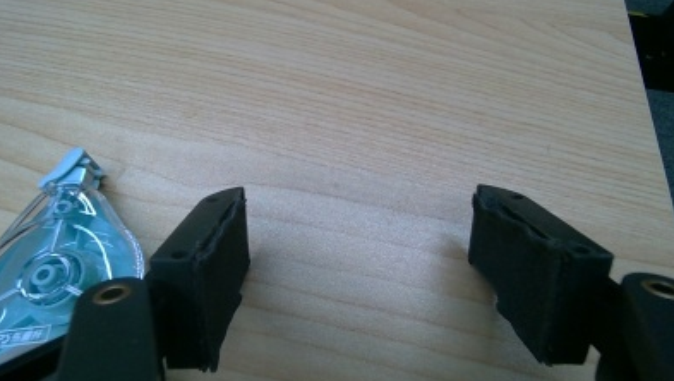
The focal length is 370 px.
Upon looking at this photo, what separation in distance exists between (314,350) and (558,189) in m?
0.09

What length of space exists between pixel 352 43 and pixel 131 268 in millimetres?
115

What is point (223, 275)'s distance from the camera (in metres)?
0.07

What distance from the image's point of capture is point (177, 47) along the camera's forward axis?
0.493ft

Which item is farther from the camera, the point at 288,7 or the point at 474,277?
the point at 288,7

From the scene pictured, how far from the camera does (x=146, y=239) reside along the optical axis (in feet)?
0.36

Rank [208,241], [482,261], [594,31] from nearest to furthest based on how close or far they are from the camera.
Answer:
[208,241] → [482,261] → [594,31]

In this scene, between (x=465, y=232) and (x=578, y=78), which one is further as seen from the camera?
(x=578, y=78)

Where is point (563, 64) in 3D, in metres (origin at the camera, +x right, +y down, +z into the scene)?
(0.089, -0.050, 0.148)

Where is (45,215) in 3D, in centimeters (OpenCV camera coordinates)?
(-7.9, 0.7, 9.8)

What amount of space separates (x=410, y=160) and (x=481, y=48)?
6.5 cm

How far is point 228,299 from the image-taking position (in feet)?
0.25

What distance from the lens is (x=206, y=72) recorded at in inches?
5.64

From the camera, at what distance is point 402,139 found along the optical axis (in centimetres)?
12.9

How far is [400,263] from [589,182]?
69 mm

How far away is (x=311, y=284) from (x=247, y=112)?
0.219 ft

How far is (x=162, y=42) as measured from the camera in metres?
0.15

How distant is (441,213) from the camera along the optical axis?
0.12 meters

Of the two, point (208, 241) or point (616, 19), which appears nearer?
point (208, 241)

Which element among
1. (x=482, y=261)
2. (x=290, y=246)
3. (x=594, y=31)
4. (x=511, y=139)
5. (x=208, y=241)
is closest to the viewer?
(x=208, y=241)

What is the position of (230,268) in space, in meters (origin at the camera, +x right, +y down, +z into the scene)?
(-0.022, 0.016, 0.076)

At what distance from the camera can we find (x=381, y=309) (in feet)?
0.33
